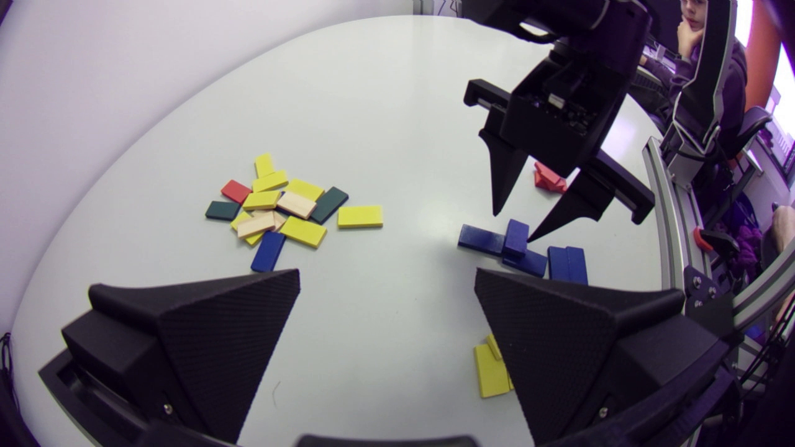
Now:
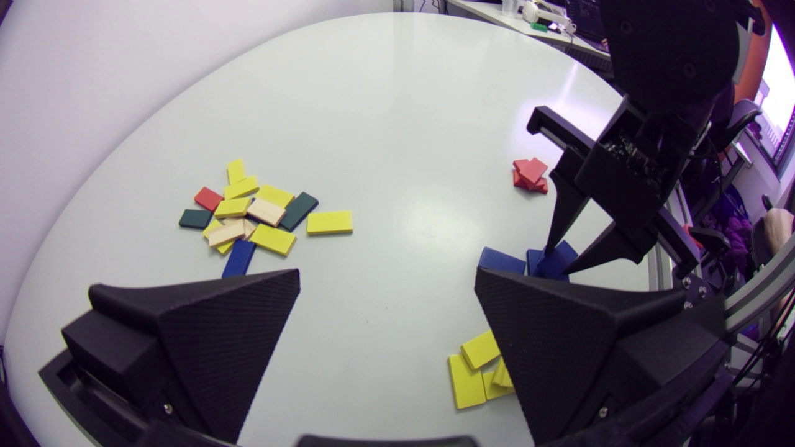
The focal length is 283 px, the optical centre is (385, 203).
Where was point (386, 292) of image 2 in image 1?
[415, 283]
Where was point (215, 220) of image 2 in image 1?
[243, 211]
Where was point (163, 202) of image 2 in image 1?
[188, 193]
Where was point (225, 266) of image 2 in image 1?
[254, 257]
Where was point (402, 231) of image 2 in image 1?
[431, 226]
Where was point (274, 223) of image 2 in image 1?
[305, 216]
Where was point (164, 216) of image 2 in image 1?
[189, 207]
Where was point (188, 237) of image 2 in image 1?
[215, 228]
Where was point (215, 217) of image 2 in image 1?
[243, 209]
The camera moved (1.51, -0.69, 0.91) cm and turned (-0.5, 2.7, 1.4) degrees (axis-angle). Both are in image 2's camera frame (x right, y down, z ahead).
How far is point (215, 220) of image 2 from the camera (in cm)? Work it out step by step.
In image 1: (243, 211)
Lens distortion: too large to triangulate
Estimated depth ≈ 25.5 cm
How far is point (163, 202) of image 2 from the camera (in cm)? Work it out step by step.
In image 1: (188, 193)
Lens distortion: too large to triangulate
Estimated depth ≈ 27.7 cm
